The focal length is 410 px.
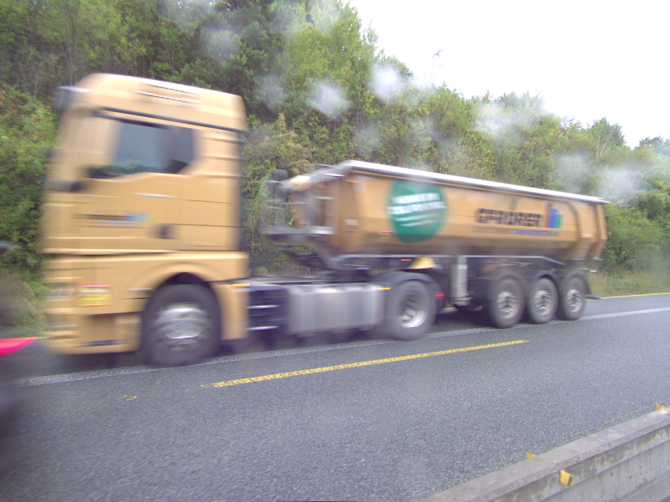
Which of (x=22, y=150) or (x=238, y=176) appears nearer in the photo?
(x=238, y=176)

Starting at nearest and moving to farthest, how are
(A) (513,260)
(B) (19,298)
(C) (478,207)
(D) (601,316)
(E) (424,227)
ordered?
(B) (19,298) < (E) (424,227) < (C) (478,207) < (A) (513,260) < (D) (601,316)

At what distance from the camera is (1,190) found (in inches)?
390

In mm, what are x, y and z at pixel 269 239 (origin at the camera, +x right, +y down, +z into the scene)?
(-932, -149, 5813)

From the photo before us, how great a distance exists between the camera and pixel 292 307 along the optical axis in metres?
6.08

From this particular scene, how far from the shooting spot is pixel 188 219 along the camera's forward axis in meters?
5.36

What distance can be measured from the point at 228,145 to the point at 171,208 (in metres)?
1.58

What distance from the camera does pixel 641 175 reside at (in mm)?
34040

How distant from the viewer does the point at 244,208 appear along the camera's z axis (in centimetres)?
562

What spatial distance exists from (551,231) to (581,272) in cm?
199

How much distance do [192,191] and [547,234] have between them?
818 cm

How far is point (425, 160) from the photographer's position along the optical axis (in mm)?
7409

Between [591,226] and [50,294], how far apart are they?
38.6 feet

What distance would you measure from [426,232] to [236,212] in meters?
4.10

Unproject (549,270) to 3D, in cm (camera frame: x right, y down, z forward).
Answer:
(530, 47, 1036)

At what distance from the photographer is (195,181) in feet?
17.4

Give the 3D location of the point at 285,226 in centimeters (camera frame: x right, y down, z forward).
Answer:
(-72, -34, 593)

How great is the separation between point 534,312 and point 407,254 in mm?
3555

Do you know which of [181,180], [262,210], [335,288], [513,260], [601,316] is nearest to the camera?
[181,180]

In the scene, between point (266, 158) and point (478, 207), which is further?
point (478, 207)

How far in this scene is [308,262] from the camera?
615cm

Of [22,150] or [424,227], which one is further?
[22,150]

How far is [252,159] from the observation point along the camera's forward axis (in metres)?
5.99
